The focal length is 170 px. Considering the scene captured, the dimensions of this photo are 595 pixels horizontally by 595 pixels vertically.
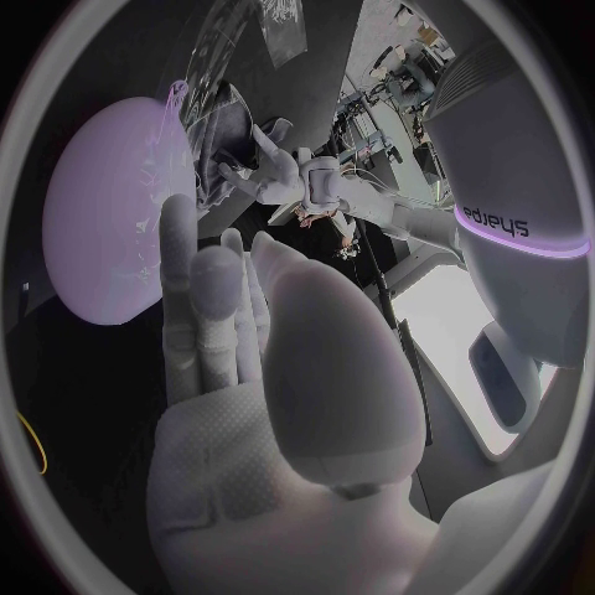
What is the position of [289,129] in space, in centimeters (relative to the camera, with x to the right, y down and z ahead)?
(-1.0, -34.1, 34.3)

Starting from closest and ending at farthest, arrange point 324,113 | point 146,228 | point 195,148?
point 146,228
point 195,148
point 324,113

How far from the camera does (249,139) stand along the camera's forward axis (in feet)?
0.910

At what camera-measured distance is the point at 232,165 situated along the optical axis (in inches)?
12.52

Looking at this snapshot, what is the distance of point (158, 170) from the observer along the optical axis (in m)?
0.076

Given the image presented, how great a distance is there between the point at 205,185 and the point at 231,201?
0.716 ft

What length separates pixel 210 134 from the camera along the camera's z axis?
199mm

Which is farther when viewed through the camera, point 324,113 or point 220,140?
point 324,113

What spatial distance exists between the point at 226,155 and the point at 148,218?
0.895ft

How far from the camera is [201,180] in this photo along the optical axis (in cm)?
27.8

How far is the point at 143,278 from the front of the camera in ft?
0.320

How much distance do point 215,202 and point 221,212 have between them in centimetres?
13.5

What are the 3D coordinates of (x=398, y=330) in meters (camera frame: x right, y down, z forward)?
(0.416, 0.106, 0.578)

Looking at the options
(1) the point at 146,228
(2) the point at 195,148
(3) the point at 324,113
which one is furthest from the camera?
(3) the point at 324,113

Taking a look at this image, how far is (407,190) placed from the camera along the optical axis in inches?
98.64

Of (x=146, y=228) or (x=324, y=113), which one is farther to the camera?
(x=324, y=113)

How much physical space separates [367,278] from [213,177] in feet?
11.001

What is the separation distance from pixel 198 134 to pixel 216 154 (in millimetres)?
74

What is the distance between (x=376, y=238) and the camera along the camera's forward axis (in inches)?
115.62

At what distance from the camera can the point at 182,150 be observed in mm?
92

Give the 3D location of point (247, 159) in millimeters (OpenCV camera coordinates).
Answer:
(-109, -260, 334)

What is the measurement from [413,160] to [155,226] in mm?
3784
